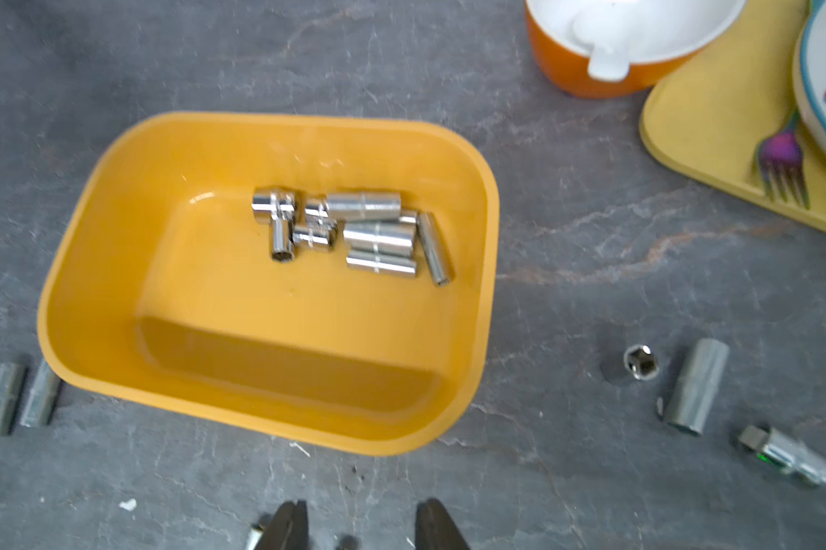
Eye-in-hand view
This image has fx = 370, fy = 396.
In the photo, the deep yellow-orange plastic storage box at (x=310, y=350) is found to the left of the gripper.
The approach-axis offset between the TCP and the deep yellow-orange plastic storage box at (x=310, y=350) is 0.139 m.
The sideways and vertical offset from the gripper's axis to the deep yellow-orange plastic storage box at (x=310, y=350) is 0.033 m to the left and 0.040 m down.
